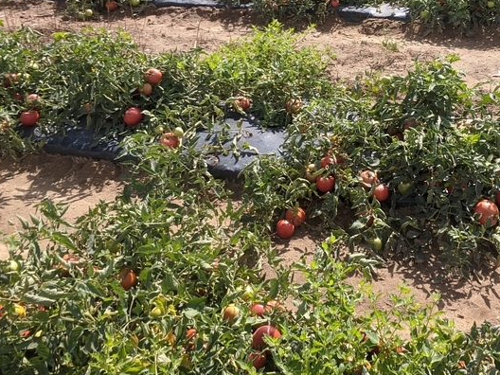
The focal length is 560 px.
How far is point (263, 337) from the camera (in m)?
2.020
